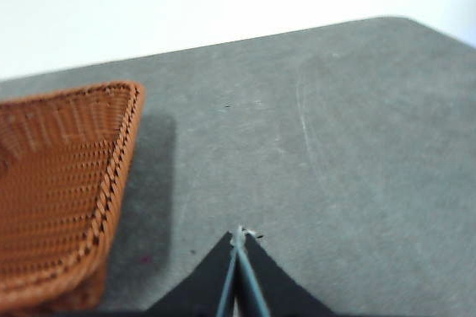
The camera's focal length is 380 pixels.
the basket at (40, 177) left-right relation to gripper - left
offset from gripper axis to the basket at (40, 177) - left by 20 cm, down by 7 cm
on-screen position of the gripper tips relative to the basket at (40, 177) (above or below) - below
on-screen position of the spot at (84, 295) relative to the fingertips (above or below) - below
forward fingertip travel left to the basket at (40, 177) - 23 cm
